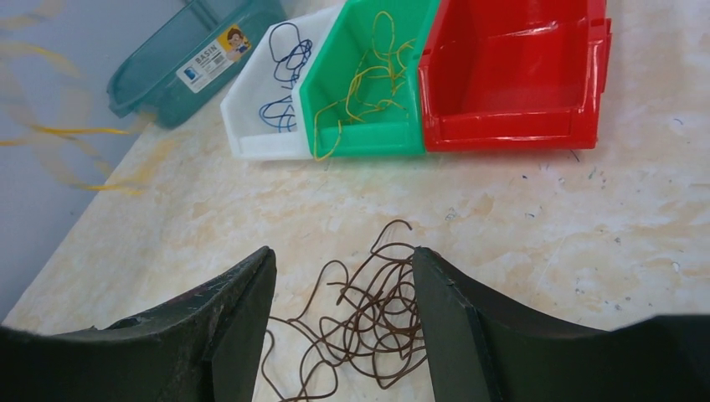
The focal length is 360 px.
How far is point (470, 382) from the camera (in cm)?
8.1
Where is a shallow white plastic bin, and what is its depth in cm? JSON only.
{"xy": [259, 113], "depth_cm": 44.6}
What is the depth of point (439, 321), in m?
0.109
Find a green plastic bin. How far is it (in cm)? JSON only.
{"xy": [388, 136], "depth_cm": 31.5}
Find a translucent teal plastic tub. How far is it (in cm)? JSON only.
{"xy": [193, 56], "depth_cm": 56.7}
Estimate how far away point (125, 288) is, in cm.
45.1
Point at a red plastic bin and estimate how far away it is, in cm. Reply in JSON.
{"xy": [513, 62], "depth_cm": 34.4}
